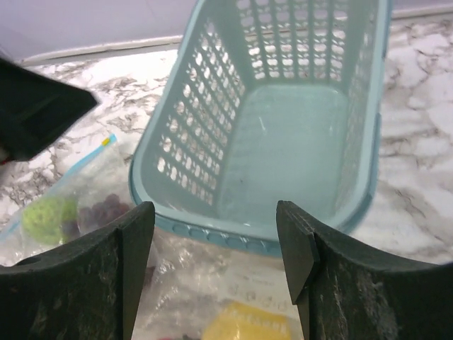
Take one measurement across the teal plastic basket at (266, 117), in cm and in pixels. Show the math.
Real size ≈ 19.6 cm
Opposite edges: (154, 112), (379, 132)
Size in pixels = √((379 - 154)² + (132 - 112)²) = 226 px
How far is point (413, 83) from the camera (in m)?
0.381
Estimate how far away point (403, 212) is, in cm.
32.5
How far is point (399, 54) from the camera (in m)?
0.404
